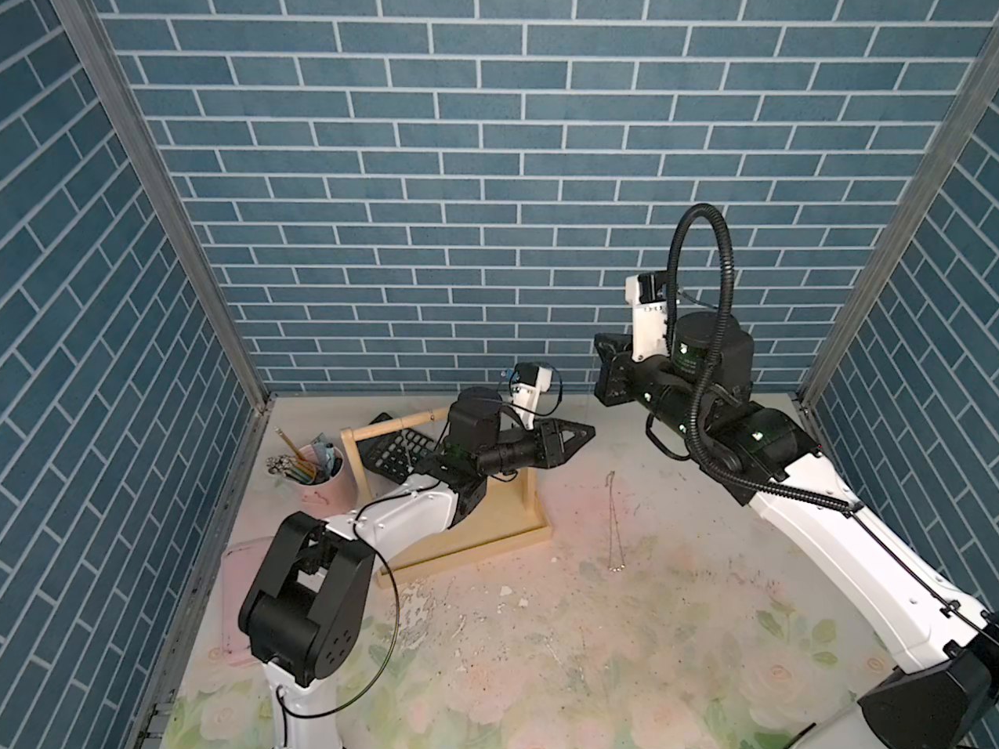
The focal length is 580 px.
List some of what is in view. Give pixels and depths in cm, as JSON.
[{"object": "silver chain necklace", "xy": [616, 551], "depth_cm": 99.9}, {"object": "pink pen holder cup", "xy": [321, 478], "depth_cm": 94.4}]
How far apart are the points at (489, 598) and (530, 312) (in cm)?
53.6
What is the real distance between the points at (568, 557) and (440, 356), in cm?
50.0
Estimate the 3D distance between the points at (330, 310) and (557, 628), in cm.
71.2
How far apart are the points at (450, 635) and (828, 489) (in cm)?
61.3
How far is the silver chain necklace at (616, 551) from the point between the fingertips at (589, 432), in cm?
26.1
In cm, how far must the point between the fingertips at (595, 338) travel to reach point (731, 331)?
22.1
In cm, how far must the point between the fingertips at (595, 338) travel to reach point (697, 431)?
23.3
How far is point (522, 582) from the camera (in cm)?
96.4
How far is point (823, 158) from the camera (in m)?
0.892
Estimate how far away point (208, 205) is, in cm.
94.7
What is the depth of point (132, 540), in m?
0.859
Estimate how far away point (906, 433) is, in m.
0.973
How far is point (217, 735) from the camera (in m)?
0.809
